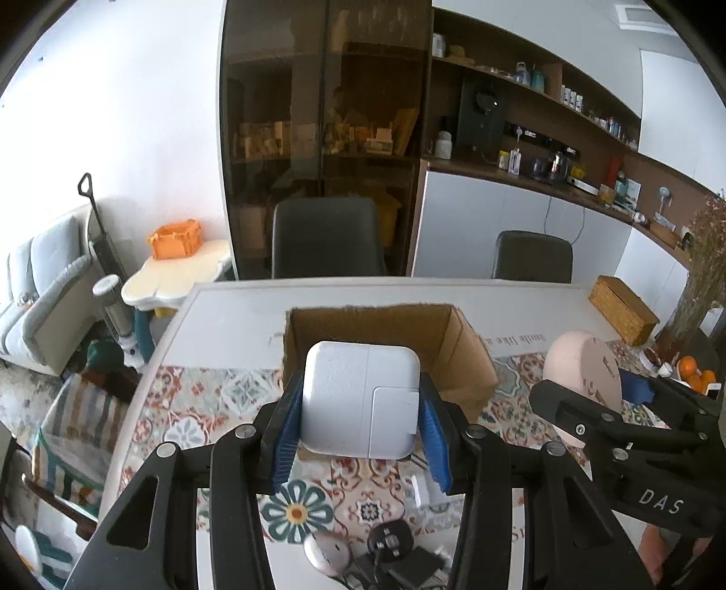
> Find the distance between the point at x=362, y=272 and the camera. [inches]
~39in
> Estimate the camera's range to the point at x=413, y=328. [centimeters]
~38cm
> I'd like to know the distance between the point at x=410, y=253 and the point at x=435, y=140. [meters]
~0.59m
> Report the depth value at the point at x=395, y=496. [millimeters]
~300mm
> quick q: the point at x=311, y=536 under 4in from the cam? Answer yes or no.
no
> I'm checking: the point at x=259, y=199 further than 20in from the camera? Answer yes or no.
yes
